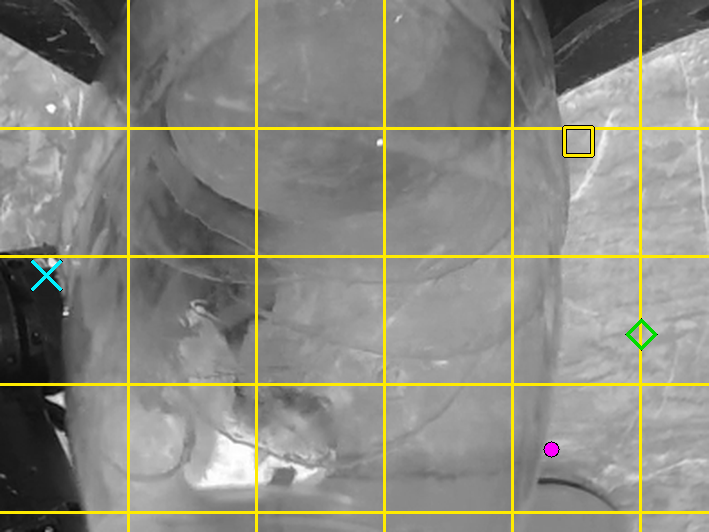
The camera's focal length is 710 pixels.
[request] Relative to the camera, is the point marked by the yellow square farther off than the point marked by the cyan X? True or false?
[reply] True
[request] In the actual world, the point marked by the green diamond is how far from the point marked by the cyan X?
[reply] Approx. 29.3 centimetres
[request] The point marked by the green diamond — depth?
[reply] Approx. 38.2 centimetres
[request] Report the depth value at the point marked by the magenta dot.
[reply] Approx. 42.4 centimetres
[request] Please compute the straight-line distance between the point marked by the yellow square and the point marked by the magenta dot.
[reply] Approx. 18.4 centimetres
